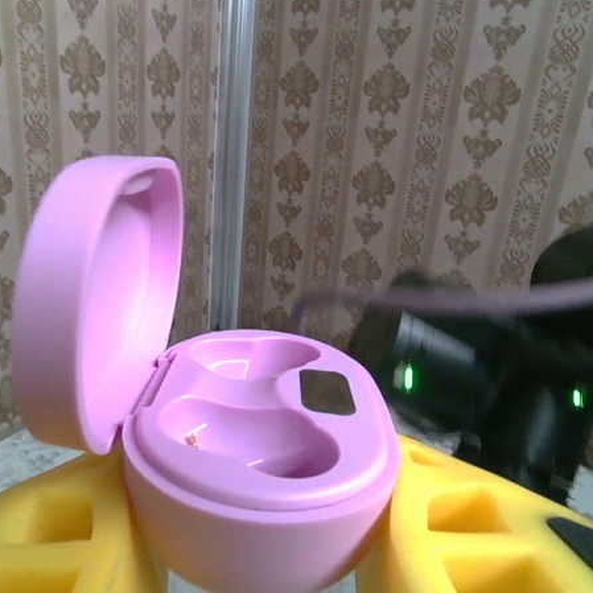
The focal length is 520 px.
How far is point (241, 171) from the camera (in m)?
0.891
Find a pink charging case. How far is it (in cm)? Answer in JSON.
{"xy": [258, 435], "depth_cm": 7.7}
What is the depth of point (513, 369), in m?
0.248
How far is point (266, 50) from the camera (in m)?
0.820
